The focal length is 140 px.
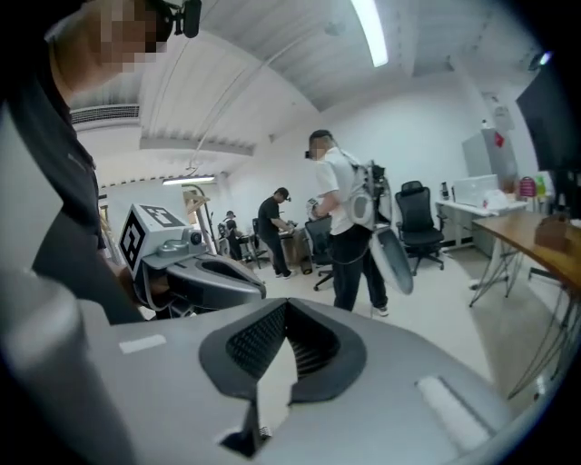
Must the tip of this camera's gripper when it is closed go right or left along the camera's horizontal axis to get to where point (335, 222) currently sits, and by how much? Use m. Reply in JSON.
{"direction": "right", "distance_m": 0.301}

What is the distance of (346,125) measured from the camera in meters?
1.822

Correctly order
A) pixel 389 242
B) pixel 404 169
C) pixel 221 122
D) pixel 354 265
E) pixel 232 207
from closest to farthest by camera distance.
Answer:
pixel 389 242
pixel 354 265
pixel 404 169
pixel 221 122
pixel 232 207

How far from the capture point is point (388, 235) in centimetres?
70.6

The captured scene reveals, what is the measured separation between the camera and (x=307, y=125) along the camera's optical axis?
2181 millimetres

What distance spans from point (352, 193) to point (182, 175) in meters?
3.872

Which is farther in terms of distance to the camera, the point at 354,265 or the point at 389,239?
the point at 354,265

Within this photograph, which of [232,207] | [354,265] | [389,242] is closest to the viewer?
[389,242]

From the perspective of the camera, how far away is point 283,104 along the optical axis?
70.93 inches

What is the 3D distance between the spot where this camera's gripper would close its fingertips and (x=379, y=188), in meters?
0.892

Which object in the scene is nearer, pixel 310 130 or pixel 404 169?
pixel 404 169

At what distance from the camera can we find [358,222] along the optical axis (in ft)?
2.433

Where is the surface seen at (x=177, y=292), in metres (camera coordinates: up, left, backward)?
(-0.073, 0.130, -0.123)

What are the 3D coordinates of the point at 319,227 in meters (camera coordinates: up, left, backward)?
(0.031, -0.435, -2.002)

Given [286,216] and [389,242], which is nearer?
[389,242]

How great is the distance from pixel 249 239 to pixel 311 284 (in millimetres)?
1819

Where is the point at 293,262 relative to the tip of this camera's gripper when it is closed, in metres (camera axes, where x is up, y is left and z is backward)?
(-0.601, -0.082, -2.520)

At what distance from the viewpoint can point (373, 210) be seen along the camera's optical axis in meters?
0.690

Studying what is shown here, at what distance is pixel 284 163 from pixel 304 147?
0.528m

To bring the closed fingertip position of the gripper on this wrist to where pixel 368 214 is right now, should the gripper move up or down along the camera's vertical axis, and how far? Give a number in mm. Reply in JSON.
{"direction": "up", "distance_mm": 135}

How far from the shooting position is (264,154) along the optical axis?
2.871m

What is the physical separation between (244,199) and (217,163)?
1.146 m

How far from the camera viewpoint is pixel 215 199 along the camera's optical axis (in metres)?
3.621

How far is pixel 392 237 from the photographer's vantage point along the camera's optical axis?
2.350 feet

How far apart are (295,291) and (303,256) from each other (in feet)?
2.745

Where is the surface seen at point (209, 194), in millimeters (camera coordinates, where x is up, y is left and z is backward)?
(993, 2298, -3505)

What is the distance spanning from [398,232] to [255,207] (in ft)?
9.980
